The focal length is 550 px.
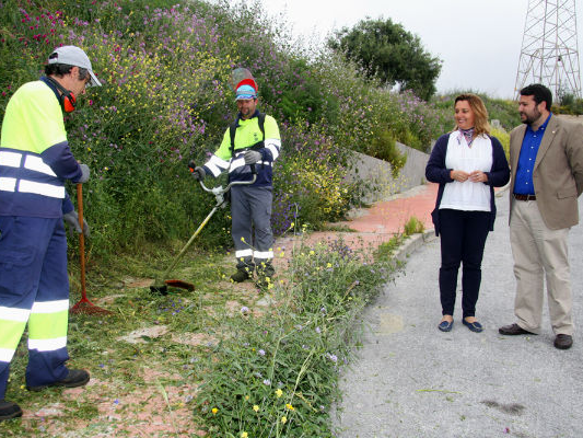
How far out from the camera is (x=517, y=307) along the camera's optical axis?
4.90m

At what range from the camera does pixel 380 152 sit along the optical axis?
14919 mm

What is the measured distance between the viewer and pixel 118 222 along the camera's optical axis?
638 cm

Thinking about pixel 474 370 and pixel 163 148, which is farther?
pixel 163 148

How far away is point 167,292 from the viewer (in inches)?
212

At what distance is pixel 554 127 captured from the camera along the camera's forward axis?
4617 mm

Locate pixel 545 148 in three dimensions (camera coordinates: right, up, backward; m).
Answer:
(2.13, 0.59, -4.60)

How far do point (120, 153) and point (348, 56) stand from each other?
25.6 m

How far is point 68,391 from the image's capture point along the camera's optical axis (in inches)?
133

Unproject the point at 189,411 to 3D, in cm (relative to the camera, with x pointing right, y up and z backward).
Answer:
(-58, -109, -309)

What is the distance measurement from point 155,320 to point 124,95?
11.8 feet

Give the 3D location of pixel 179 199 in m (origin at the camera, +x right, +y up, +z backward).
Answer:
(-1.51, 0.26, -7.38)

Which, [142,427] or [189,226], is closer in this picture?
[142,427]

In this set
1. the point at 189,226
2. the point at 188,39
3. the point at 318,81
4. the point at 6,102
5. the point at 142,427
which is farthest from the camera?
the point at 318,81

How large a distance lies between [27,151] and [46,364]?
1.30 m

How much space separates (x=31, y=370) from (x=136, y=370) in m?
0.64

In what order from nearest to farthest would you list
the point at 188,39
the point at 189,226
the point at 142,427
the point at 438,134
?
the point at 142,427 → the point at 189,226 → the point at 188,39 → the point at 438,134

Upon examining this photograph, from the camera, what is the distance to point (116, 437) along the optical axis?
283cm

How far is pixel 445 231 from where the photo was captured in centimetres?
498

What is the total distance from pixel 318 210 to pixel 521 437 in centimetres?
663

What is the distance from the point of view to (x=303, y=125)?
36.7 feet

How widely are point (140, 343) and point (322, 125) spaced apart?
8428mm

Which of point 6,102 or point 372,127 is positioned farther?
point 372,127
